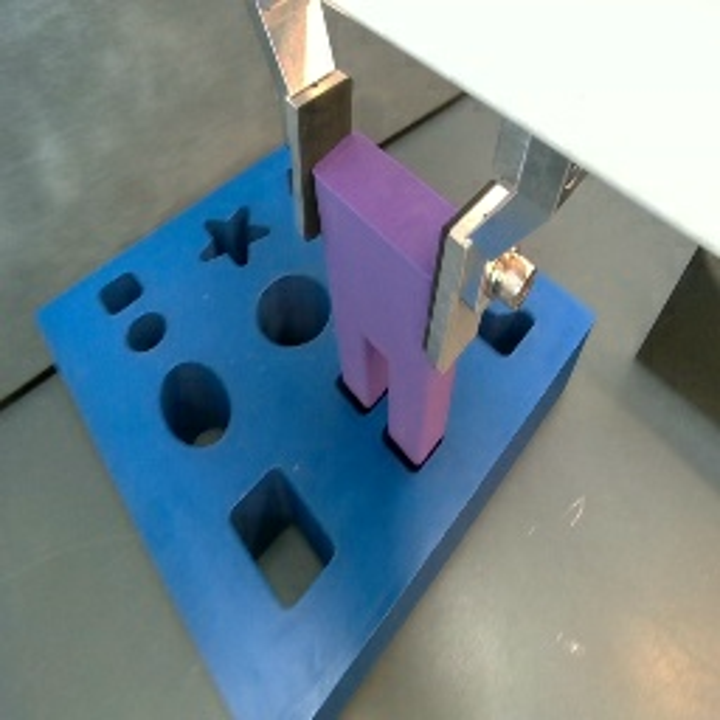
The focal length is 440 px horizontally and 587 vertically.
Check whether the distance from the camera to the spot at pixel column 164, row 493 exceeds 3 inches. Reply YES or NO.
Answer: YES
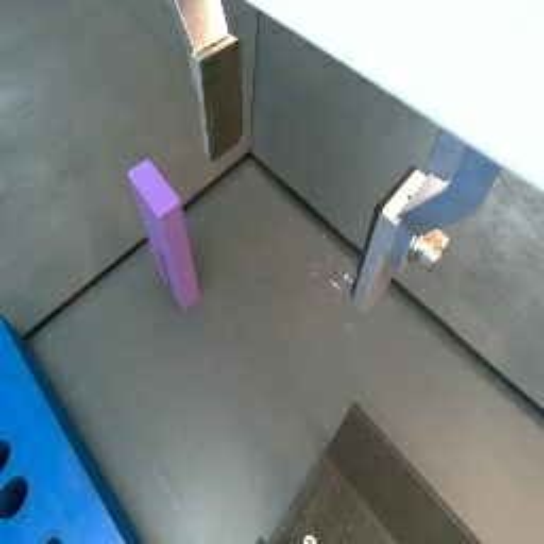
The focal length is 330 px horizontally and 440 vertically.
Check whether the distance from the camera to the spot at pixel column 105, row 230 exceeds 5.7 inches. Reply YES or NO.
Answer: YES
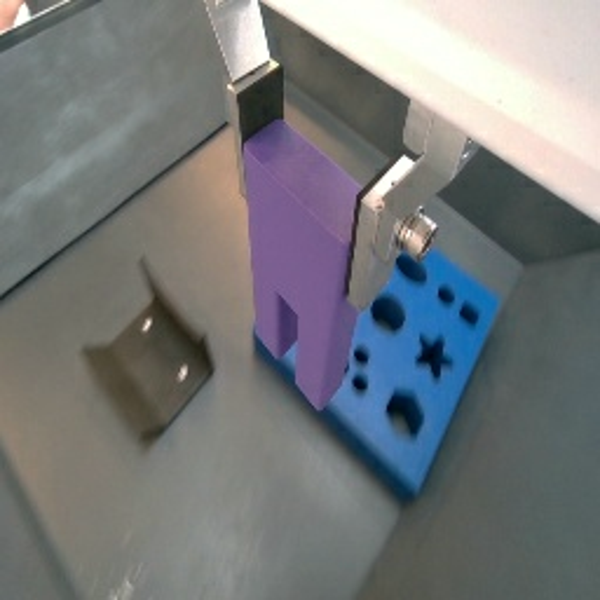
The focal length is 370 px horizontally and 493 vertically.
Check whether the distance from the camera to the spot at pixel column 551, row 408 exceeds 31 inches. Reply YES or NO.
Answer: NO
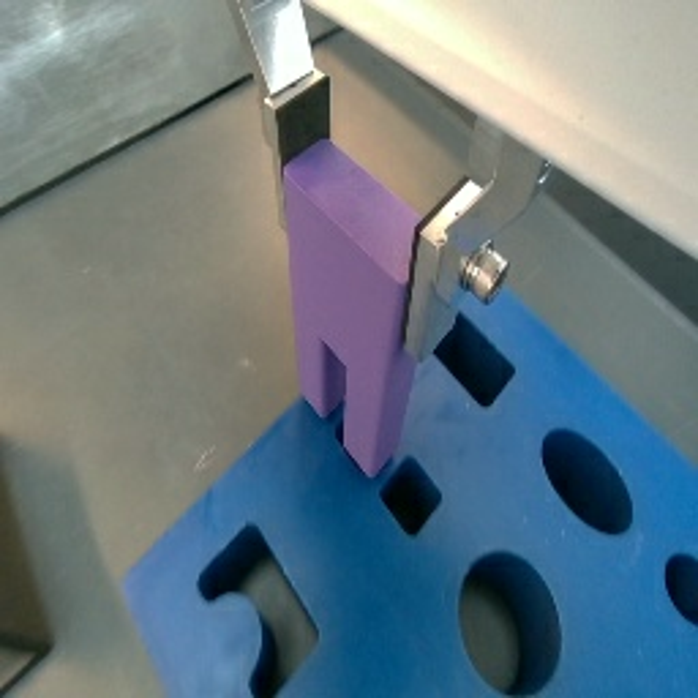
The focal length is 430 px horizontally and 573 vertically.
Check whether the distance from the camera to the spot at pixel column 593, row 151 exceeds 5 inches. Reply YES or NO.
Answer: NO
